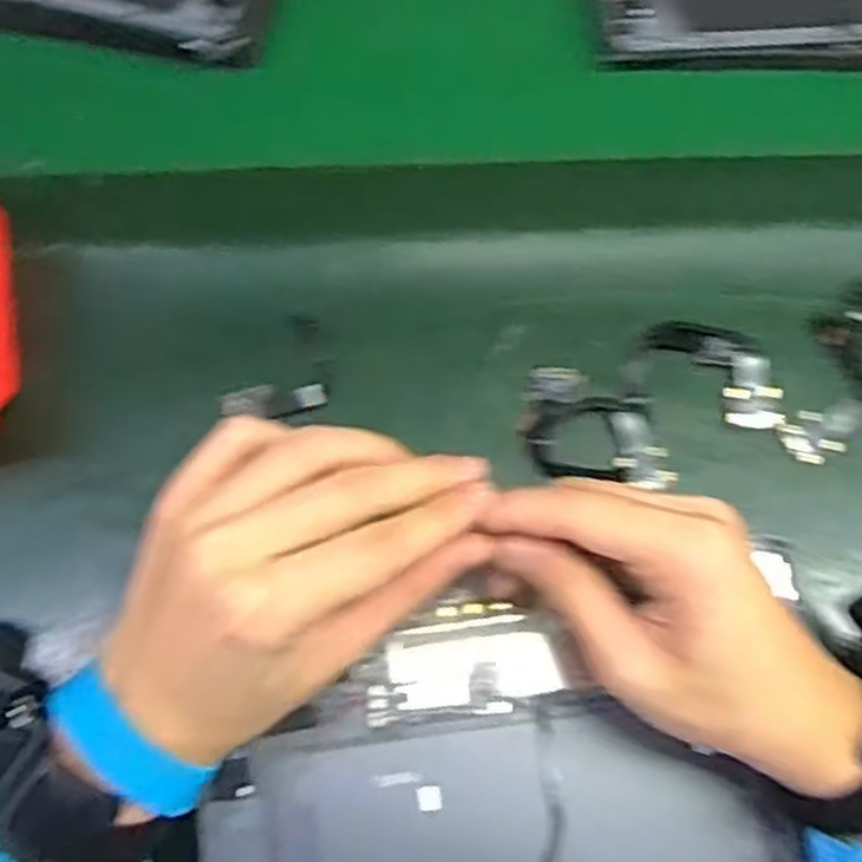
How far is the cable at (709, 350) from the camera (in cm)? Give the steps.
Edges: (627, 370), (784, 420)
True span ≈ 8.1 cm
Apparent span = √((784 − 627)² + (420 − 370)²) = 165 px
Focal length ≈ 900 px
Distance from the camera = focal length × true span ÷ apparent span = 900 × 8.1 ÷ 165 = 44.2 cm
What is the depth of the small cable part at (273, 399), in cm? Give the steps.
Edges: (218, 404), (328, 399)
True span ≈ 5.2 cm
Apparent span = √((328 − 218)² + (404 − 399)²) = 110 px
Distance from the camera = focal length × true span ÷ apparent span = 900 × 5.2 ÷ 110 = 42.5 cm
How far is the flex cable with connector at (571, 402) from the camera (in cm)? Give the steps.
Edges: (525, 449), (665, 449)
True span ≈ 6.6 cm
Apparent span = 665 − 525 = 140 px
Distance from the camera = focal length × true span ÷ apparent span = 900 × 6.6 ÷ 140 = 42.4 cm
